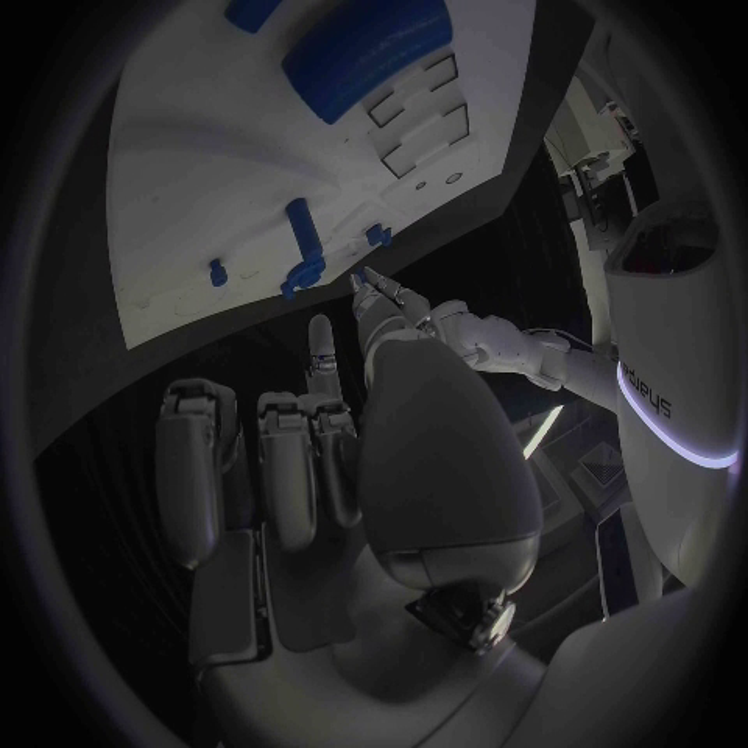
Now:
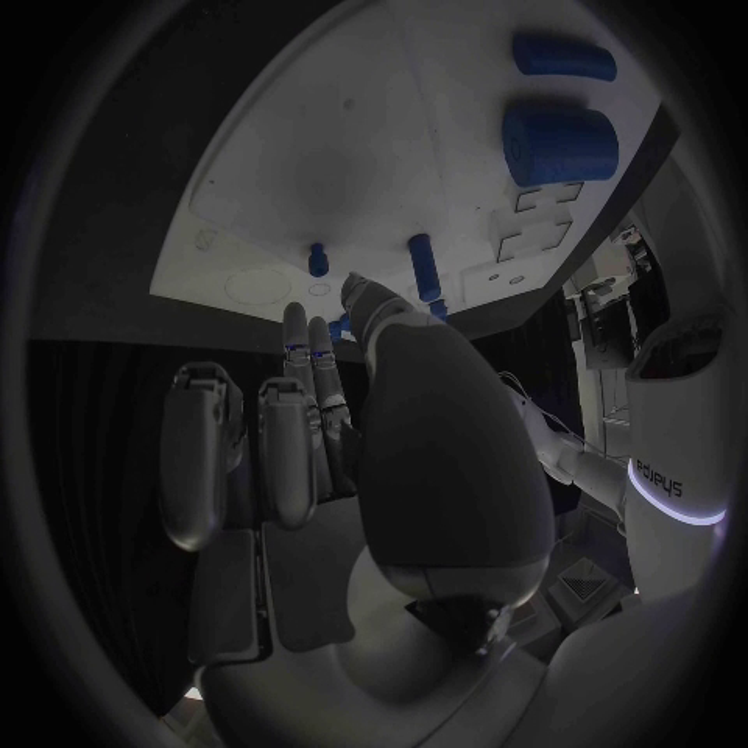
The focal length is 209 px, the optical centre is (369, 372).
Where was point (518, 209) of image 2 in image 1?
[381, 123]
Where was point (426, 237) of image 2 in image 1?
[299, 200]
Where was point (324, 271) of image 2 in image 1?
[225, 280]
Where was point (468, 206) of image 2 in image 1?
[332, 146]
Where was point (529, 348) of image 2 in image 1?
[522, 234]
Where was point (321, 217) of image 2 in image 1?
[201, 248]
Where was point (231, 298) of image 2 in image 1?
[185, 315]
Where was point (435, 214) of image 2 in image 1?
[290, 183]
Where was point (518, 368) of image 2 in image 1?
[513, 257]
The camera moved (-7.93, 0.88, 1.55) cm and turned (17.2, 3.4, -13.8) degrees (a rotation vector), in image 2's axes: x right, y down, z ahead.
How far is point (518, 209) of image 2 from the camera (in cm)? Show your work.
In image 1: (381, 123)
Lens distortion: too large to triangulate
Depth by eye ≈ 10.9 cm
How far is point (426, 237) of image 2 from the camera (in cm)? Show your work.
In image 1: (299, 200)
Lens distortion: too large to triangulate
Depth by eye ≈ 13.3 cm
